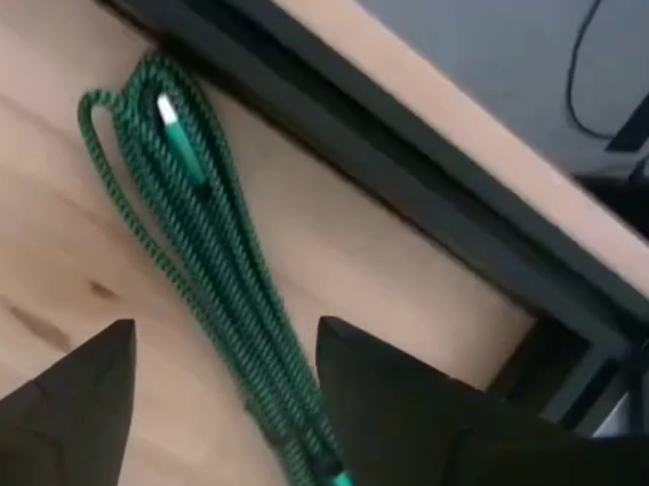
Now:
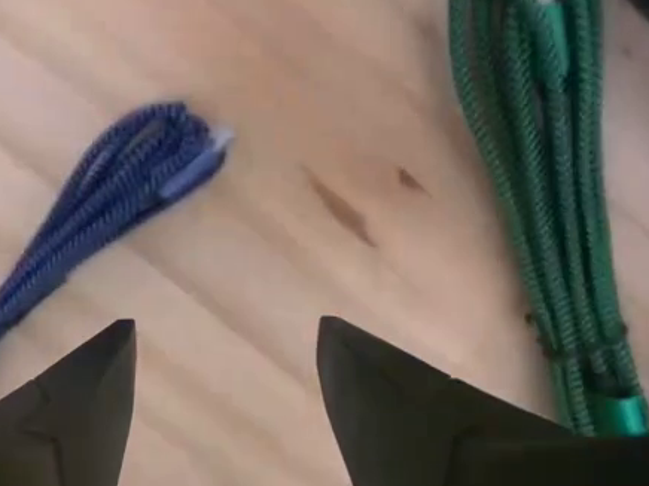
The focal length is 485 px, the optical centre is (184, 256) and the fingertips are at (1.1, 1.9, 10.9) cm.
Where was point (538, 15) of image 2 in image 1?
[148, 134]
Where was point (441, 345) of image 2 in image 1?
[180, 447]
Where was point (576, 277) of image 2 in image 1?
[269, 365]
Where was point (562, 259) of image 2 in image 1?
[251, 351]
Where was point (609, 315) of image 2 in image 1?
[308, 396]
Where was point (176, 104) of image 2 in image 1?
out of view
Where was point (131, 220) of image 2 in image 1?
out of view
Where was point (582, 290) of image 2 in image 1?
[279, 377]
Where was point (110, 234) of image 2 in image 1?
out of view
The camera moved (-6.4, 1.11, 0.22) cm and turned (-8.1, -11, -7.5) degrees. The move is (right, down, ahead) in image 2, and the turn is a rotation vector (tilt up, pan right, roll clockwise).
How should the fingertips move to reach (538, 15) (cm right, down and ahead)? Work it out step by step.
In image 1: (148, 134)
Lens distortion: small
Corrected for the turn = (148, 134) rotated by (8.1, 11, 7.5) degrees = (264, 59)
Parallax in x = 264 − 538 = -274 px
Pixels from centre = 264 − 184 = 80 px
Depth = (focal length × move right − pixels from centre × move ahead) ÷ parallax = (485 × (-6.4) − 80 × 0.22) ÷ (-274) = (-3104 − 17.6) ÷ (-274) = -3121.6 ÷ (-274) = 11.4 cm
Right of the camera = (x − centre x) × depth ÷ focal length = (538 − 184) × 11.4 ÷ 485 = 8.3 cm
Down from the camera = (y − centre y) × depth ÷ focal length = (15 − 256) × 11.4 ÷ 485 = -5.7 cm
From the fingertips = (right, down, depth) − fingertips = (8.3, -5.7, 11.4) − (1.1, 1.9, 10.9) = (7.2, -7.6, 0.5) cm
If I closed now, would that point be between the fingertips? no
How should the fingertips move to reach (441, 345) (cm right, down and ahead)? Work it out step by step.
In image 1: (180, 447)
Lens distortion: small
Corrected for the turn = (180, 447) rotated by (8.1, 11, 7.5) degrees = (252, 377)
Parallax in x = 252 − 441 = -189 px
Pixels from centre = 252 − 184 = 68 px
Depth = (focal length × move right − pixels from centre × move ahead) ÷ parallax = (485 × (-6.4) − 68 × 0.22) ÷ (-189) = (-3104 − 14.96) ÷ (-189) = -3118.96 ÷ (-189) = 16.5 cm
Right of the camera = (x − centre x) × depth ÷ focal length = (441 − 184) × 16.5 ÷ 485 = 8.7 cm
Down from the camera = (y − centre y) × depth ÷ focal length = (345 − 256) × 16.5 ÷ 485 = 3.0 cm
From the fingertips = (right, down, depth) − fingertips = (8.7, 3.0, 16.5) − (1.1, 1.9, 10.9) = (7.6, 1.1, 5.6) cm
If I closed now, would that point be between the fingertips? no
